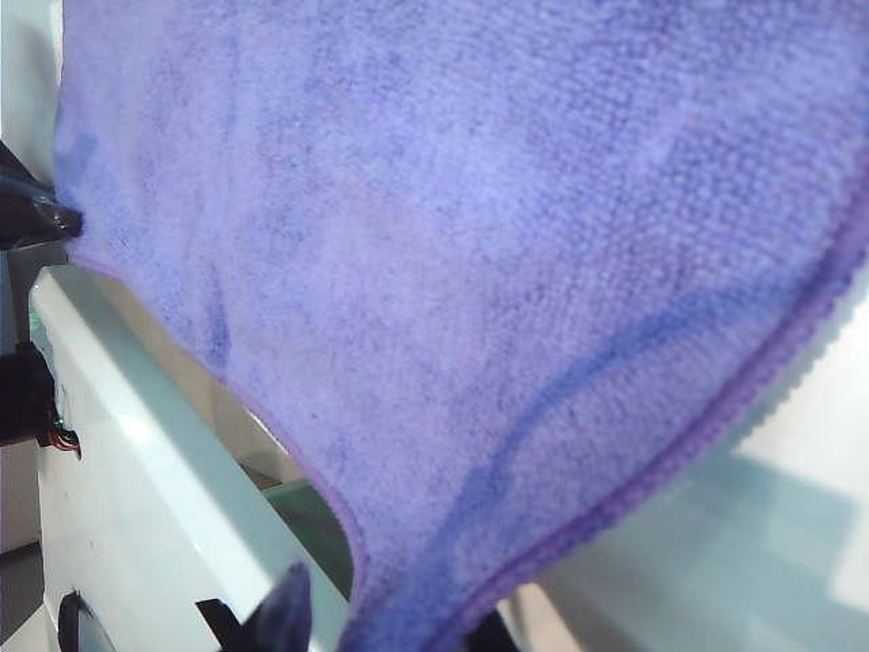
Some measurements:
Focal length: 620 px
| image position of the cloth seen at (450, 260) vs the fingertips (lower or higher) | higher |
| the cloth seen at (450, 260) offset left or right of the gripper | right by 1 centimeter |
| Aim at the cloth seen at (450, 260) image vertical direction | up |
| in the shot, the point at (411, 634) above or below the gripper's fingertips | below |
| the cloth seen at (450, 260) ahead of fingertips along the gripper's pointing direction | 4 centimeters |
